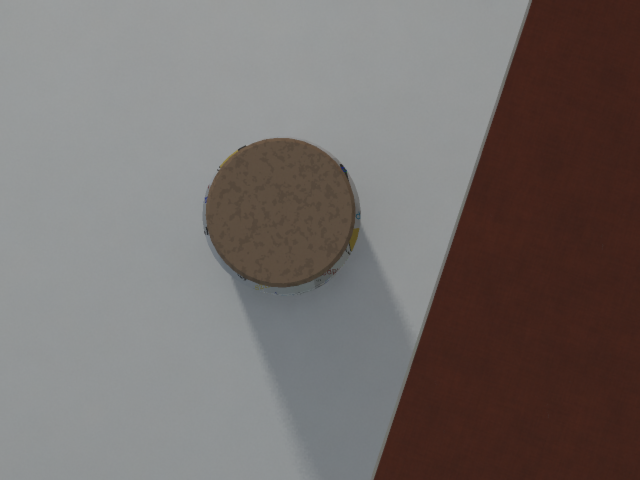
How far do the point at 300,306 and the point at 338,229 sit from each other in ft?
0.402

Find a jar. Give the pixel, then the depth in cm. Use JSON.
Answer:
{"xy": [281, 215], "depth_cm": 63.1}

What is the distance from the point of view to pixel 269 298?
74.2 centimetres

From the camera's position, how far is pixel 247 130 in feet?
2.454

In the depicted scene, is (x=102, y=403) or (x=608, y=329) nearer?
(x=102, y=403)

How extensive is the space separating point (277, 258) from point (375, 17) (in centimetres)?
20.3

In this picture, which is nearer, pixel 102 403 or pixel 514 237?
pixel 102 403

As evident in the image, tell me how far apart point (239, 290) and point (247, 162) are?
13.2cm

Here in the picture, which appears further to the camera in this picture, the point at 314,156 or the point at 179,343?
the point at 179,343

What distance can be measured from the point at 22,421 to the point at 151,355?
89mm

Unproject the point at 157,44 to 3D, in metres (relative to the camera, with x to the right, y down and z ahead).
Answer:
(-0.103, -0.124, 0.751)

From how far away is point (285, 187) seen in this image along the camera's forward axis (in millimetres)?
632

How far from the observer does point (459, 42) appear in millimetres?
751

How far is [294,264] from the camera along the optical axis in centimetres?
62.9

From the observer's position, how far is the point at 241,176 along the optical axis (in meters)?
0.632

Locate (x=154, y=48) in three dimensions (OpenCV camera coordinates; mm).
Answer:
(-105, -121, 751)

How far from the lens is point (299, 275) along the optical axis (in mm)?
629

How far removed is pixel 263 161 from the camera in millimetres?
632
